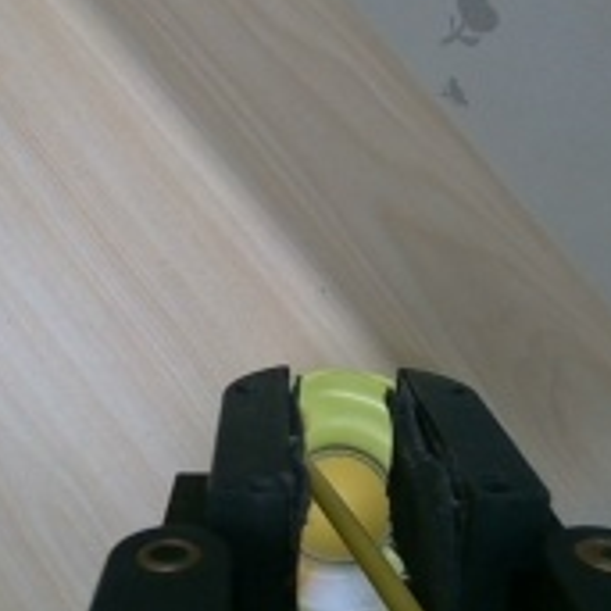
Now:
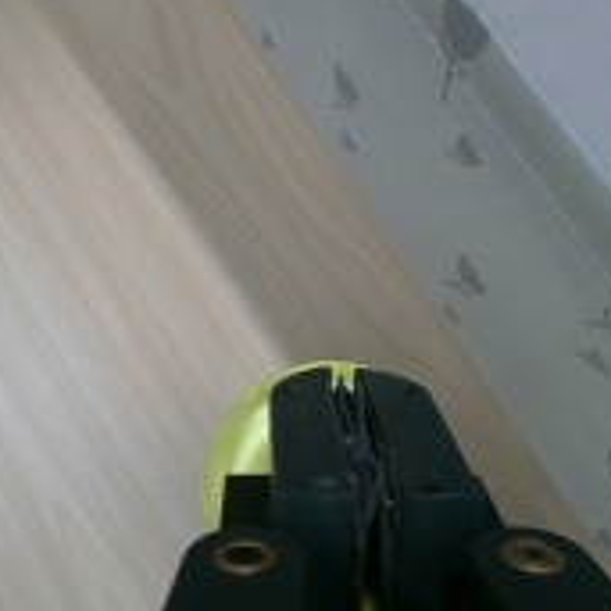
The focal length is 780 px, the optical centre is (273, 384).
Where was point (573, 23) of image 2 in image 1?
out of view
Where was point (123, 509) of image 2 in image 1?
[61, 404]
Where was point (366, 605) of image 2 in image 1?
on the gripper
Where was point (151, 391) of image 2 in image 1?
[83, 253]
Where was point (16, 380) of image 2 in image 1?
out of view
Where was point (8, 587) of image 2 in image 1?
out of view
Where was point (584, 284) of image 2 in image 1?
out of view
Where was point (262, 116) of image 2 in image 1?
out of view
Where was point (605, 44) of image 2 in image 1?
out of view
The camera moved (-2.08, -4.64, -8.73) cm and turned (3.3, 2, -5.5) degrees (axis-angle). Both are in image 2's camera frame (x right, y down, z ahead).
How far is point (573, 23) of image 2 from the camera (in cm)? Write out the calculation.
In image 1: out of view, so can't triangulate
Estimated depth ≈ 41.3 cm
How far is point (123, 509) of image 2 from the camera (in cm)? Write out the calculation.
In image 1: (61, 404)
Lens distortion: small
Without the rotation = (61, 404) rotated by (-3.3, -2, 5.5) degrees = (28, 427)
Disparity in x = 28 − 123 = -95 px
Pixels from centre = 28 − 273 = -245 px
Depth = (focal length × move right − pixels from centre × move ahead) / disparity = (780 × (-2.08) − (-245) × (-8.73)) / (-95) = (-1622.4 − 2138.85) / (-95) = -3761.25 / (-95) = 39.6 cm
